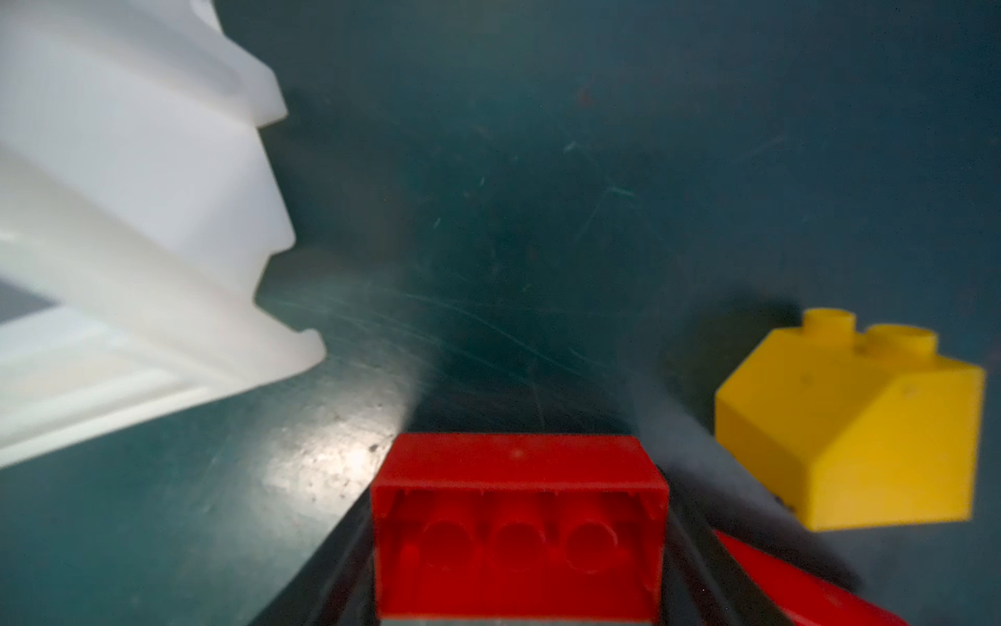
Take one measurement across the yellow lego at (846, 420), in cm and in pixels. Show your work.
Physical size ≈ 4.0 cm
Edge pixels: (836, 528), (855, 332)
Apparent size = √((855 − 836)² + (528 − 332)²) = 197 px
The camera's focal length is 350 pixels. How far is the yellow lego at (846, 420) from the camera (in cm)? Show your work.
Distance = focal length × physical size ÷ apparent size = 350 × 4.0 ÷ 197 = 7.1 cm
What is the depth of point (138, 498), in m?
0.101
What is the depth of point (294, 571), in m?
0.104
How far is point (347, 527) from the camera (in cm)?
7.0
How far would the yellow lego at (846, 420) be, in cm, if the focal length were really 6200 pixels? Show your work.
Distance = focal length × physical size ÷ apparent size = 6200 × 4.0 ÷ 197 = 125.9 cm
